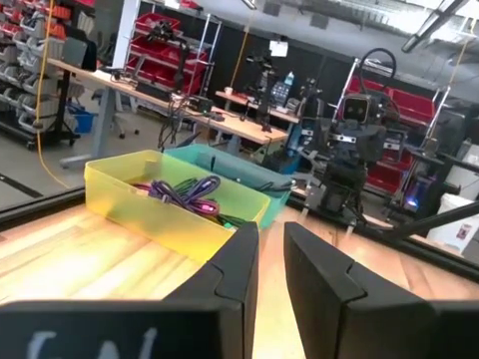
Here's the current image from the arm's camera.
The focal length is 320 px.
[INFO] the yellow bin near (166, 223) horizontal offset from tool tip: 115 millimeters left
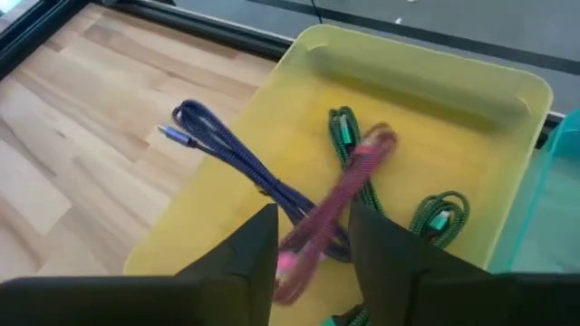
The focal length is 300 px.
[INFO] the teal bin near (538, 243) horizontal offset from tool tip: 163 millimeters right
